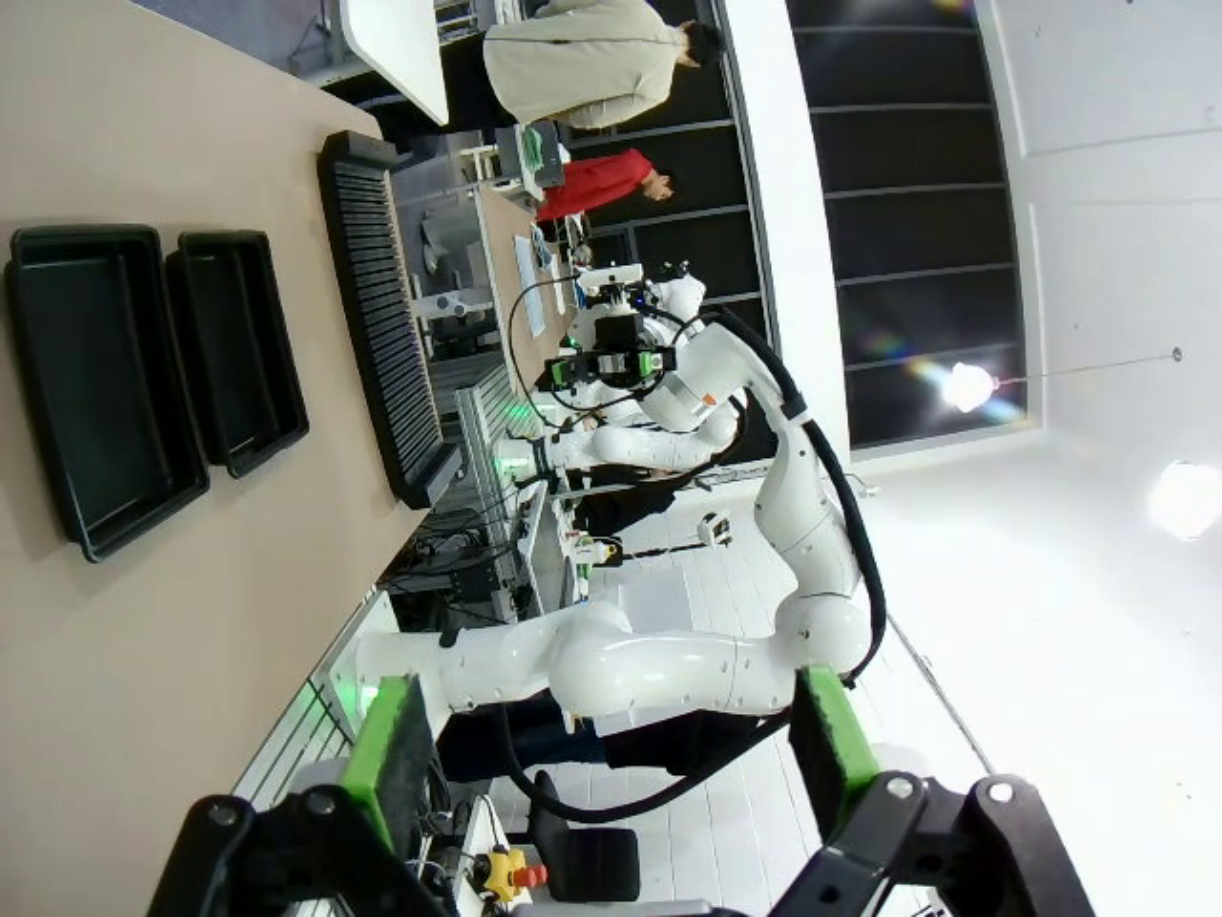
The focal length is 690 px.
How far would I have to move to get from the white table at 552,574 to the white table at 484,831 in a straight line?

111.7 cm.

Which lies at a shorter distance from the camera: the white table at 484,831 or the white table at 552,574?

The white table at 484,831.

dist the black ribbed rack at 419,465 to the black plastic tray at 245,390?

37.8 cm.

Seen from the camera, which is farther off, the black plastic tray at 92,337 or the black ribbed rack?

The black ribbed rack.

